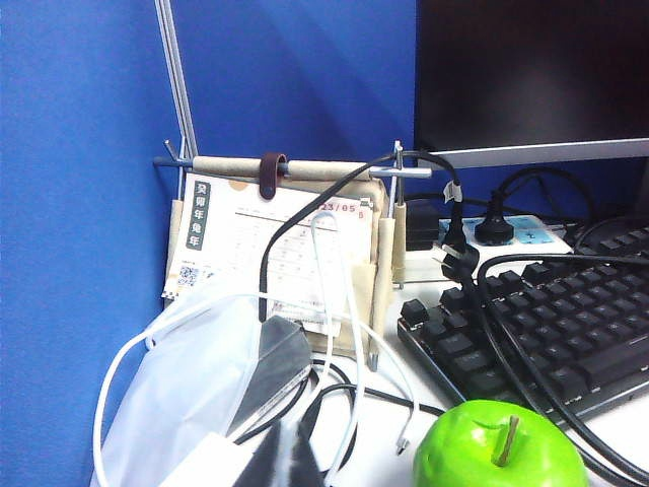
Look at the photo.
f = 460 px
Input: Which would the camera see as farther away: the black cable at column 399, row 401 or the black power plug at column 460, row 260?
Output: The black power plug is further away.
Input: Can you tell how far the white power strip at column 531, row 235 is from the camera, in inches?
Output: It's 19.4 in away.
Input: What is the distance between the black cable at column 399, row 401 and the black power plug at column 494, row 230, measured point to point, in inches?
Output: Straight line: 9.1 in.
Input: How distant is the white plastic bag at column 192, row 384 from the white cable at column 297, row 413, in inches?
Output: Best guess: 3.0 in.
